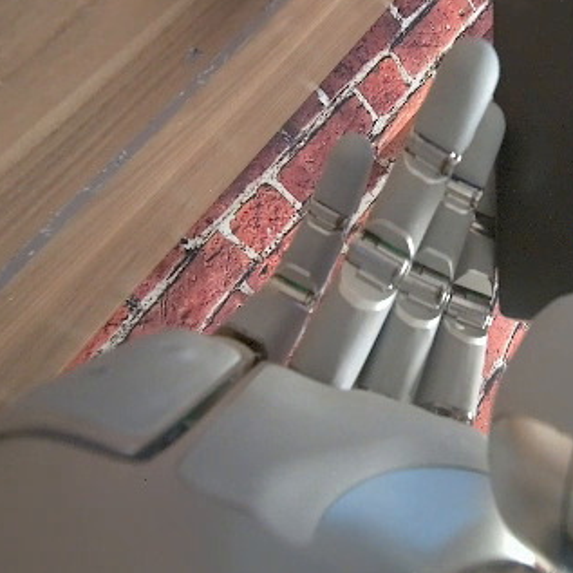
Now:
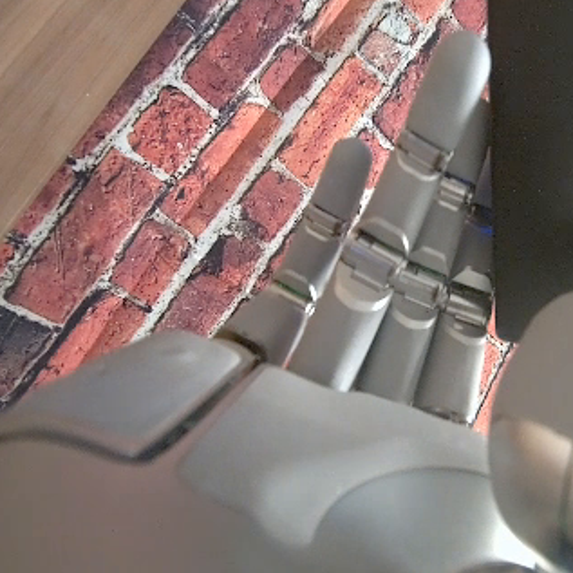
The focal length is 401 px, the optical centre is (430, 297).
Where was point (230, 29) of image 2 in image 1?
[316, 142]
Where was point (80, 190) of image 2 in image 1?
[187, 264]
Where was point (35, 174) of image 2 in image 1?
[159, 251]
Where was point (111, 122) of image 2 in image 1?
[218, 211]
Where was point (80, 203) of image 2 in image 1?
[186, 274]
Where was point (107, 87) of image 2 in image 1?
[222, 185]
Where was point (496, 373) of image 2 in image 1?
hidden
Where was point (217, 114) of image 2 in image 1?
[300, 206]
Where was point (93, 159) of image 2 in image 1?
[201, 240]
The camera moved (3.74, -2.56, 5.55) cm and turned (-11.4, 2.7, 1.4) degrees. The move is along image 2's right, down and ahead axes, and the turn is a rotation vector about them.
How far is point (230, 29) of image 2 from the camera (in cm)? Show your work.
Same point in image 1: (316, 142)
Lens distortion: small, but non-square pixels can throw off triangulation
Depth ≈ 48.9 cm
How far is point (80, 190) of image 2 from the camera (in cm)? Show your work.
Same point in image 1: (187, 264)
Lens distortion: small, but non-square pixels can throw off triangulation
Depth ≈ 43.6 cm
